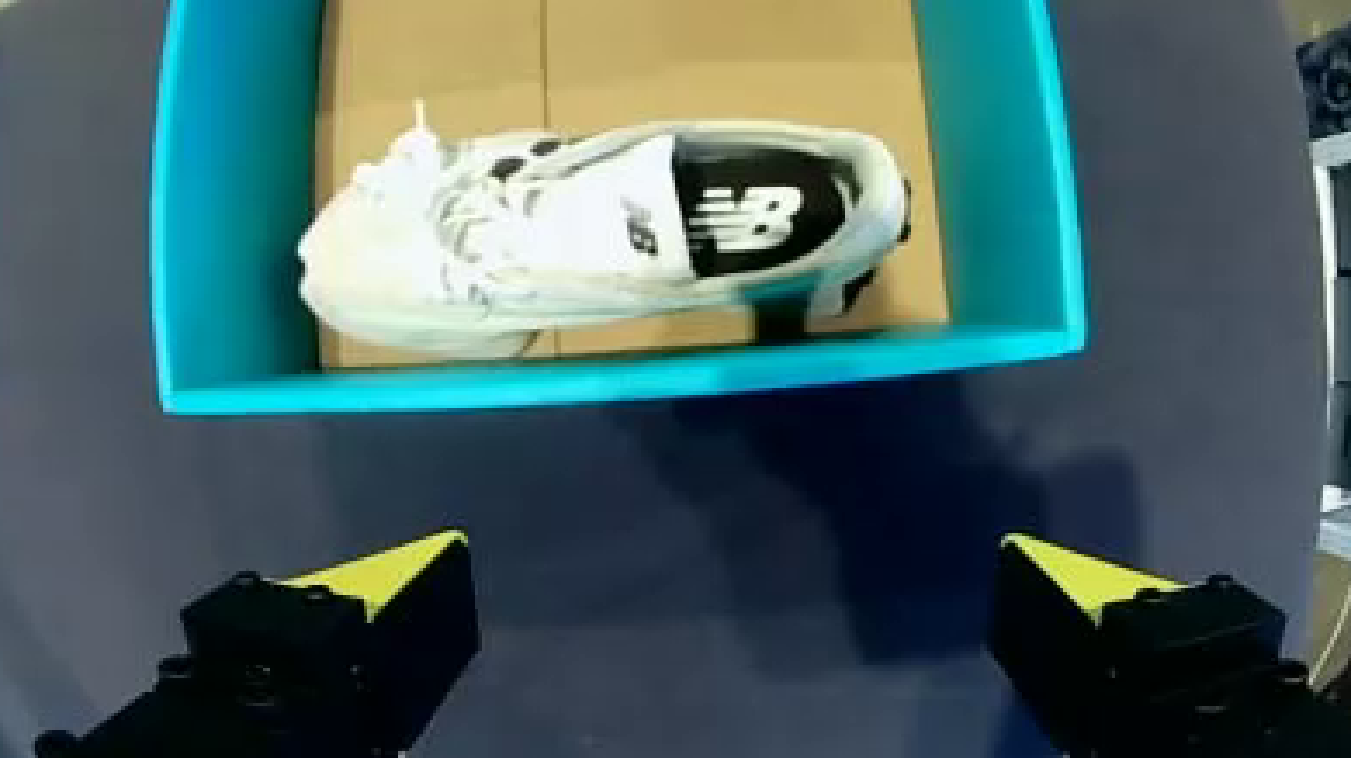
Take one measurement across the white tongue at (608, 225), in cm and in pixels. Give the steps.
Physical size ≈ 4.4 cm
Edge pixels: (600, 161), (615, 274)
Size in pixels = √((615 - 600)² + (274 - 161)²) = 114 px
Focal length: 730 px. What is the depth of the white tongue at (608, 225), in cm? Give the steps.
Distance from the camera = focal length × physical size / size in pixels = 730 × 4.4 / 114 = 28.2 cm
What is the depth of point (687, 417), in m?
0.381
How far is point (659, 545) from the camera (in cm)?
37.8
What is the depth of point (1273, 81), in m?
0.413
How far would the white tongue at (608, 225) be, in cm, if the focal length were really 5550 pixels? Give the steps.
Distance from the camera = focal length × physical size / size in pixels = 5550 × 4.4 / 114 = 214.2 cm
